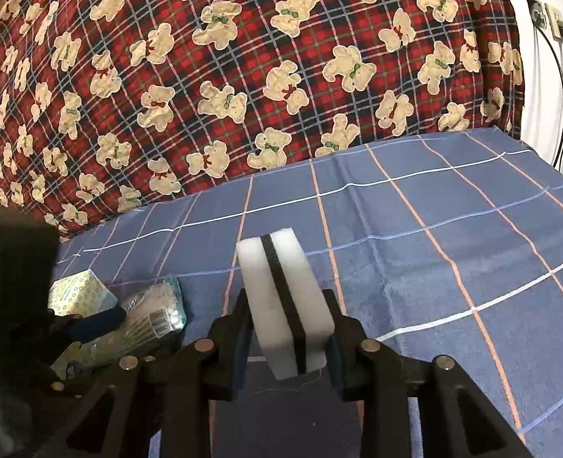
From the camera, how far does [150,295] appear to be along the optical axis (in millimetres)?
188

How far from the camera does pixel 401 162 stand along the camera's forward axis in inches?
11.59

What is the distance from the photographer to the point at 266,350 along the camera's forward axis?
81mm

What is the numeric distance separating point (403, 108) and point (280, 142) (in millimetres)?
197

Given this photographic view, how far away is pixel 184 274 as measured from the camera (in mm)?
242

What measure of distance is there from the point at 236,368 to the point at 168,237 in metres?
0.277

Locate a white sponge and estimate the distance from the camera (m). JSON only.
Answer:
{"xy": [281, 297], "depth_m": 0.089}

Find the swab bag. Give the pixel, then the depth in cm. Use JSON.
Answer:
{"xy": [148, 318], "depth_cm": 16.8}

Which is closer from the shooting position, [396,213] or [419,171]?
[396,213]

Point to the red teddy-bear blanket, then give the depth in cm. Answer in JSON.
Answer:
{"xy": [239, 49], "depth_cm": 27.6}

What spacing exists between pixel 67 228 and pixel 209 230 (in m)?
0.430

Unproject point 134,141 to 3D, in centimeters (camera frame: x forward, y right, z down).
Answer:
(33.6, -23.3, -13.9)

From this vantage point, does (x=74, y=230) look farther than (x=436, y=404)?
Yes

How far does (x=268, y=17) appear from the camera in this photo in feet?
0.818

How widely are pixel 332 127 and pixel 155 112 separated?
26.4 centimetres

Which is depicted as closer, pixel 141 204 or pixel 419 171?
pixel 419 171

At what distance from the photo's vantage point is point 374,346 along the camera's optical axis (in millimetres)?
75

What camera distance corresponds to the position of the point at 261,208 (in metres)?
0.300

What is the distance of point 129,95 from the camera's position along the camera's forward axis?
28.8 cm

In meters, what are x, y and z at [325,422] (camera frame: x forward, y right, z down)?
(0.107, 0.024, 0.105)

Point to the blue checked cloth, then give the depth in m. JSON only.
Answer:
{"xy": [446, 244], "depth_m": 0.176}
